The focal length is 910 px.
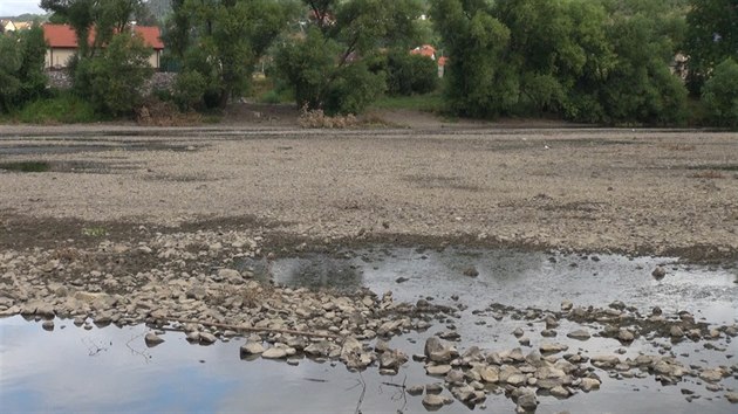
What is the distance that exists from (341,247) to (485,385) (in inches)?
290

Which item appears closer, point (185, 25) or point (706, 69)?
point (185, 25)

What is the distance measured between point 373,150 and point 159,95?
2510cm

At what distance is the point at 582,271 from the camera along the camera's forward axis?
49.8 feet

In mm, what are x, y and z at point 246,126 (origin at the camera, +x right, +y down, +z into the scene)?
(-7266, -4763, 54125)

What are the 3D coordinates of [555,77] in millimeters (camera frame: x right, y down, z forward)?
(12844, -8898, 62688)

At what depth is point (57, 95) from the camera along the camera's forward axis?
57.8 metres

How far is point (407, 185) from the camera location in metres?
24.6

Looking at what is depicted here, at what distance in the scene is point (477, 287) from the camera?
47.3 ft

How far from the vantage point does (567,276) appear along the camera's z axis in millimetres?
14883

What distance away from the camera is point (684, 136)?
46969 mm

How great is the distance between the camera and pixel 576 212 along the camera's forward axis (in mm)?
20328

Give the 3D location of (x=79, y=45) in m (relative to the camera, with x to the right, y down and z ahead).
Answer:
(-18.66, -10.44, 58.69)

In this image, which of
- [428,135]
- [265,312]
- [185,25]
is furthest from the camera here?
[185,25]

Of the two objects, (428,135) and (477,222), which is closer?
(477,222)

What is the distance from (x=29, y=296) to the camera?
13.4 metres

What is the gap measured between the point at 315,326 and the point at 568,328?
132 inches

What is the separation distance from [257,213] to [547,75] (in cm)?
4504

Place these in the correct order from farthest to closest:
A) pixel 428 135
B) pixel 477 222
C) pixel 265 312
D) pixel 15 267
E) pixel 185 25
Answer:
pixel 185 25 > pixel 428 135 > pixel 477 222 > pixel 15 267 > pixel 265 312

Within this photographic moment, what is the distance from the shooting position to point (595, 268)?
1538 cm

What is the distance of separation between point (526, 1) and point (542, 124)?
818cm

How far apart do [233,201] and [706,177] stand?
14.0 m

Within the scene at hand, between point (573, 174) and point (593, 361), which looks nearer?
point (593, 361)
